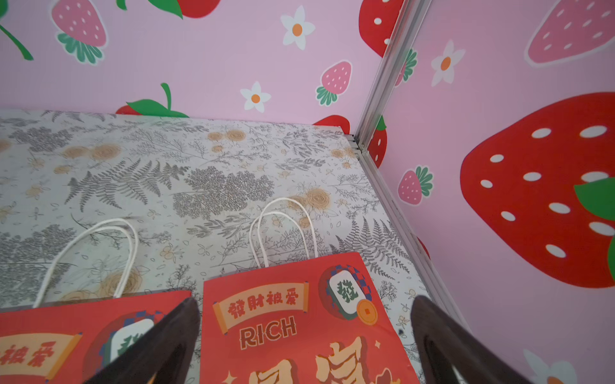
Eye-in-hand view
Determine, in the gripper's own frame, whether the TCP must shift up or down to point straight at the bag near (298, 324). down
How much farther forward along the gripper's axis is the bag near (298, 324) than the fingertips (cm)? about 9.1 cm
